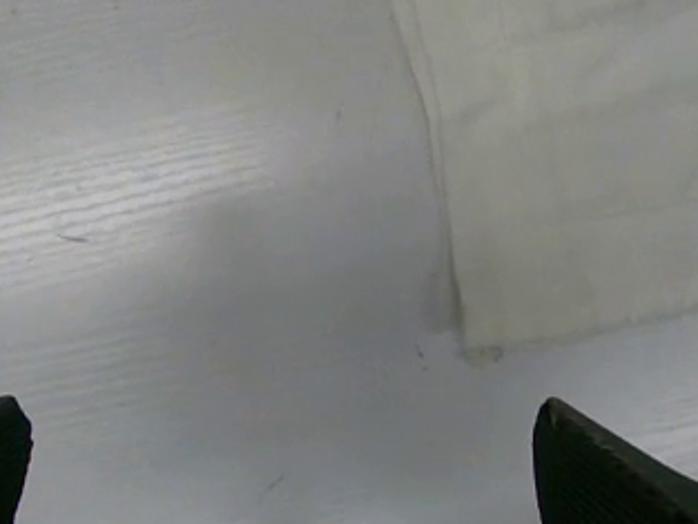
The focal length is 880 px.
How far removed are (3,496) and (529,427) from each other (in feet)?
0.889

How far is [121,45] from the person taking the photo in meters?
0.336

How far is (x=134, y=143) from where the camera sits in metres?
0.339

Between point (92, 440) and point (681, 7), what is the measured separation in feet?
0.969

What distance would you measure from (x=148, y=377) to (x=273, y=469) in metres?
0.063

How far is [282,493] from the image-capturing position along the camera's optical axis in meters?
0.355

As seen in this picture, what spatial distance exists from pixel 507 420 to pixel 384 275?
0.265ft

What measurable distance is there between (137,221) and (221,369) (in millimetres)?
67

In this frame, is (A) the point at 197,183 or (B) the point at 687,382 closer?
(A) the point at 197,183

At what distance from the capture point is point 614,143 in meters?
0.367

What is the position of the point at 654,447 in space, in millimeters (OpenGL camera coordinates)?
(131, -80, -377)

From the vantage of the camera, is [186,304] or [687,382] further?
[687,382]

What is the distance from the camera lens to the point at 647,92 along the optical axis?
14.46 inches

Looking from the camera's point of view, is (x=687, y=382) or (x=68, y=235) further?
(x=687, y=382)

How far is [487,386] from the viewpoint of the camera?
0.365m

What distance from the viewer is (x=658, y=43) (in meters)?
0.367

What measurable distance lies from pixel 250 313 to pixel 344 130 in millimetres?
81

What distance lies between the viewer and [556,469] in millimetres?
131

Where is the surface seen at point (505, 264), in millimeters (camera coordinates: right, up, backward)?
(64, -1, -363)

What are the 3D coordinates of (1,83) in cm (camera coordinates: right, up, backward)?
(-13.2, 6.8, -33.0)

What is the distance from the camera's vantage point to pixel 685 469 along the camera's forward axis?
1.247 ft
